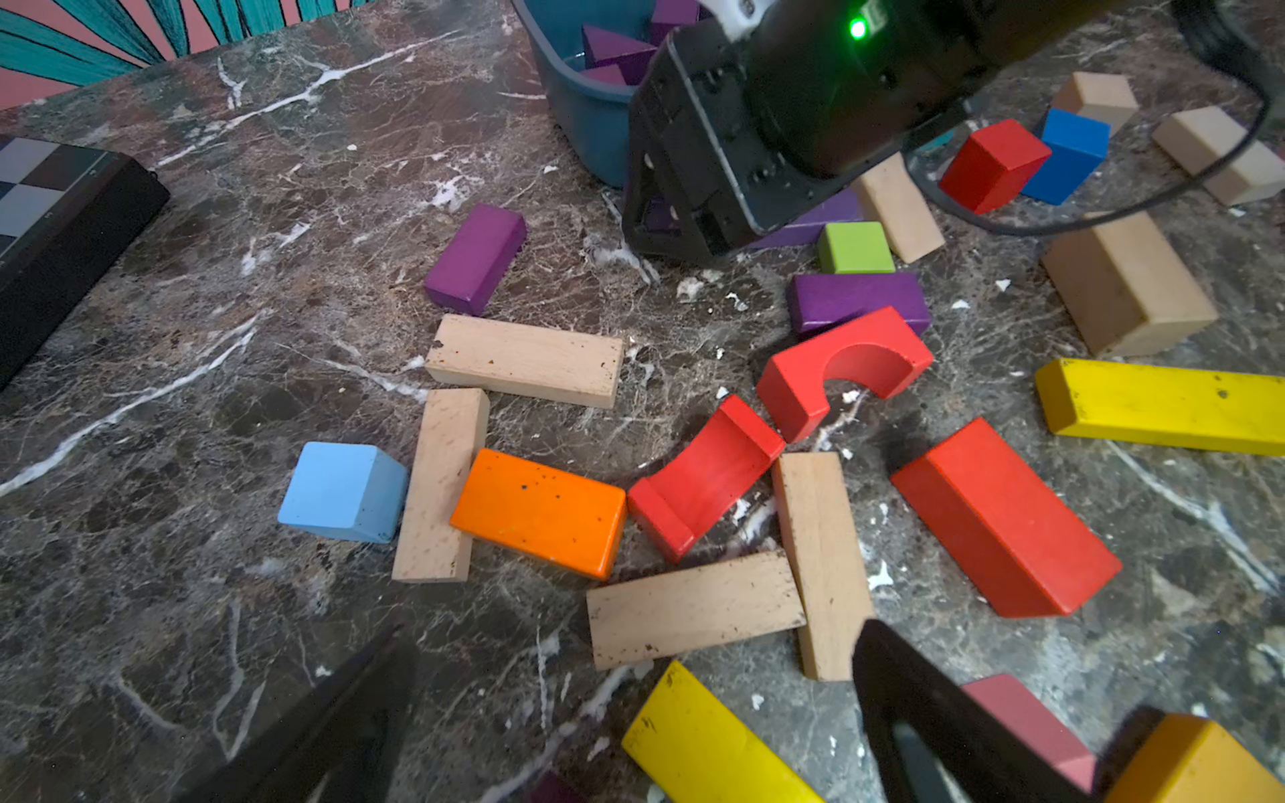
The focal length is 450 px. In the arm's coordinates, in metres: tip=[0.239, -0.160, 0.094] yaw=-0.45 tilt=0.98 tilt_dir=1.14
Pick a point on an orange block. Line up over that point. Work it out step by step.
Orange block: at (543, 510)
Going straight down, the gripper lands at: (635, 649)
Offset right in the picture ≈ -0.032 m
Offset up in the picture ≈ 0.041 m
Picture right, in the arm's axes = (cos(yaw), sin(yaw)) = (cos(-0.45), sin(-0.45)) = (0.900, -0.435)
Picture up, in the arm's axes = (-sin(yaw), cos(yaw)) = (0.435, 0.900)
Move = offset right × picture right + offset up × picture up = -0.032 × (0.900, -0.435) + 0.041 × (0.435, 0.900) = (-0.011, 0.051) m
Target = tip + move = (0.239, -0.160) + (-0.011, 0.051) = (0.228, -0.109) m
Distance to move = √((-0.011)² + 0.051²) = 0.052 m
Lined up already (within 0.02 m)? 0.052 ≥ 0.02, so no
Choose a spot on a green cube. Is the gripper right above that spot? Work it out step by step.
Green cube: at (855, 246)
Going straight down, the gripper lands at: (635, 649)
Offset right in the picture ≈ 0.113 m
Offset up in the picture ≈ 0.169 m
Picture right, in the arm's axes = (cos(yaw), sin(yaw)) = (cos(-0.45), sin(-0.45)) = (0.900, -0.435)
Picture up, in the arm's axes = (-sin(yaw), cos(yaw)) = (0.435, 0.900)
Move = offset right × picture right + offset up × picture up = 0.113 × (0.900, -0.435) + 0.169 × (0.435, 0.900) = (0.175, 0.103) m
Target = tip + move = (0.239, -0.160) + (0.175, 0.103) = (0.414, -0.057) m
Distance to move = √(0.175² + 0.103²) = 0.203 m
Lined up (within 0.02 m)? 0.203 ≥ 0.02, so no
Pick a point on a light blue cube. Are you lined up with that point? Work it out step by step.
Light blue cube: at (343, 490)
Going straight down, the gripper lands at: (635, 649)
Offset right in the picture ≈ -0.108 m
Offset up in the picture ≈ 0.048 m
Picture right, in the arm's axes = (cos(yaw), sin(yaw)) = (cos(-0.45), sin(-0.45)) = (0.900, -0.435)
Picture up, in the arm's axes = (-sin(yaw), cos(yaw)) = (0.435, 0.900)
Move = offset right × picture right + offset up × picture up = -0.108 × (0.900, -0.435) + 0.048 × (0.435, 0.900) = (-0.076, 0.090) m
Target = tip + move = (0.239, -0.160) + (-0.076, 0.090) = (0.163, -0.070) m
Distance to move = √((-0.076)² + 0.090²) = 0.118 m
Lined up (within 0.02 m)? 0.118 ≥ 0.02, so no
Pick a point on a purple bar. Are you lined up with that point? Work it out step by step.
Purple bar: at (476, 256)
Going straight down, the gripper lands at: (635, 649)
Offset right in the picture ≈ -0.081 m
Offset up in the picture ≈ 0.168 m
Picture right, in the arm's axes = (cos(yaw), sin(yaw)) = (cos(-0.45), sin(-0.45)) = (0.900, -0.435)
Picture up, in the arm's axes = (-sin(yaw), cos(yaw)) = (0.435, 0.900)
Move = offset right × picture right + offset up × picture up = -0.081 × (0.900, -0.435) + 0.168 × (0.435, 0.900) = (0.000, 0.186) m
Target = tip + move = (0.239, -0.160) + (0.000, 0.186) = (0.239, 0.026) m
Distance to move = √(0.000² + 0.186²) = 0.186 m
Lined up (within 0.02 m)? 0.186 ≥ 0.02, so no
